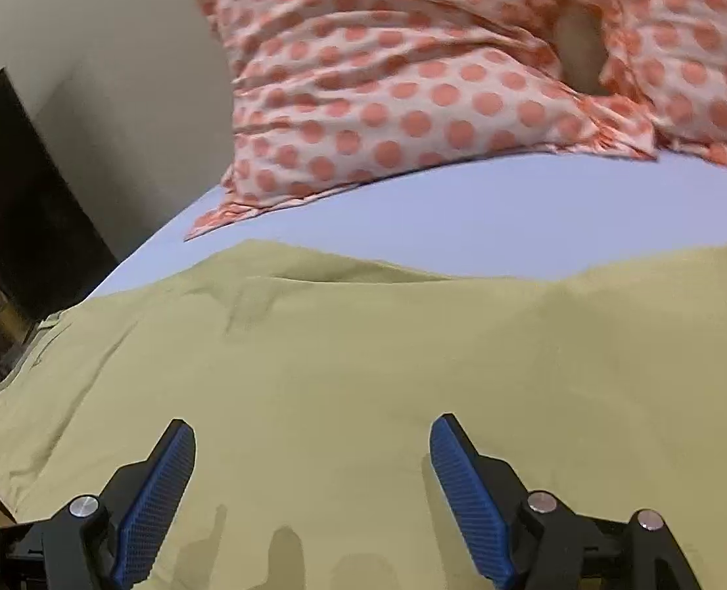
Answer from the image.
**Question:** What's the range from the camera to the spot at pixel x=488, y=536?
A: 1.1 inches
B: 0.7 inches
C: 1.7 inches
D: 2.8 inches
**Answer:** D

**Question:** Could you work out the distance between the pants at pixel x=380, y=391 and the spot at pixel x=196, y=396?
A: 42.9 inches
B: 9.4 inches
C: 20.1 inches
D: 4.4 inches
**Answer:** D

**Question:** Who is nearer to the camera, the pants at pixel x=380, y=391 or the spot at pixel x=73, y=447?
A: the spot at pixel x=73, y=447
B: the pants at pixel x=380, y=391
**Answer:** B

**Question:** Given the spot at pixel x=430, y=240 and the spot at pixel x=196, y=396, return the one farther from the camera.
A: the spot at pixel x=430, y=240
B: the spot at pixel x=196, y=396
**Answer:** A

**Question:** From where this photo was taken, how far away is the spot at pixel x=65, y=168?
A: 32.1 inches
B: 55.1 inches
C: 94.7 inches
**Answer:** A

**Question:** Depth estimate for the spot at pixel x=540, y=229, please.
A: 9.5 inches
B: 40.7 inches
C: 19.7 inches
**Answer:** A

